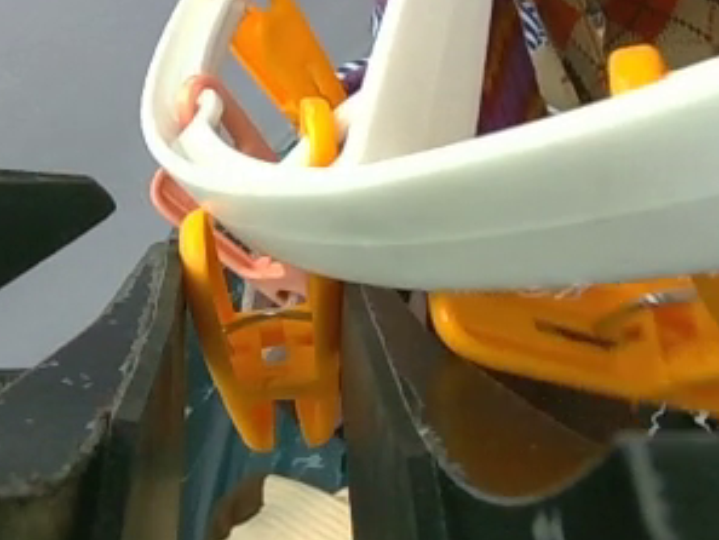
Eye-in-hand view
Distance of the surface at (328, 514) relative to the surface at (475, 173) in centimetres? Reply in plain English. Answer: Measured in 3D, the distance from the surface at (475, 173) to the surface at (328, 514) is 47.9 cm.
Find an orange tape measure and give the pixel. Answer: This image doesn't seem to have an orange tape measure in it.
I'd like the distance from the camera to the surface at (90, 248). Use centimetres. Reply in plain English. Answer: Looking through the camera, the surface at (90, 248) is about 78.6 cm away.
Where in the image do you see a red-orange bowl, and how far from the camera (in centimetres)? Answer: I don't see the red-orange bowl anywhere in the frame.
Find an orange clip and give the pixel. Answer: (265, 352)
